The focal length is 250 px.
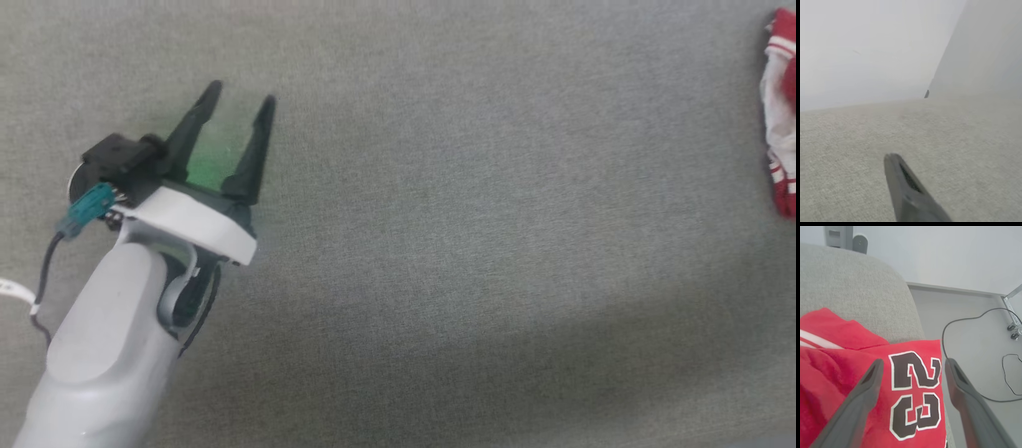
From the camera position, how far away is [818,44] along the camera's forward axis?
0.41 meters

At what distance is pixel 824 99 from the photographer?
473 mm

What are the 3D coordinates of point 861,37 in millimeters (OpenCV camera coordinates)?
(-92, -141, 469)

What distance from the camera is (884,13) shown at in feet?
1.58

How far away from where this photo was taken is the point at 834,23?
1.362 feet

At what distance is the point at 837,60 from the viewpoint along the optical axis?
454mm

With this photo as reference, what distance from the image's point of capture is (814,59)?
417mm

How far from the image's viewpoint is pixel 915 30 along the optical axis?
0.56m

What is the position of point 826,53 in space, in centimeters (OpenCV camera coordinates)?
(-14.8, -10.5, 43.0)

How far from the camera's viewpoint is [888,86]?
1.914 ft

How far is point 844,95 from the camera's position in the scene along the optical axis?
0.51 meters
